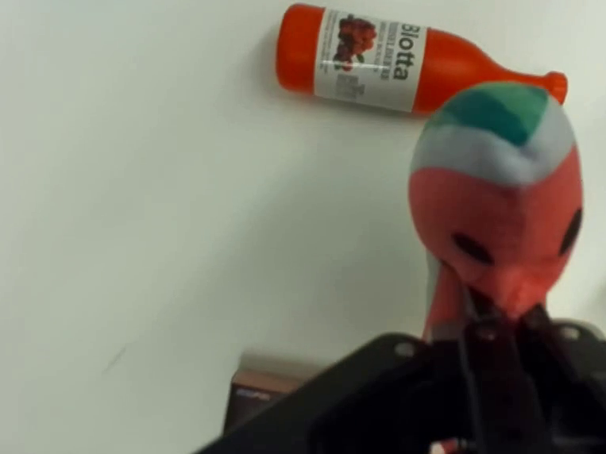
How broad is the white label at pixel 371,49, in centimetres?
Around 3.8 centimetres across.
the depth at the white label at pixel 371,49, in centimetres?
The depth is 21.2 centimetres.
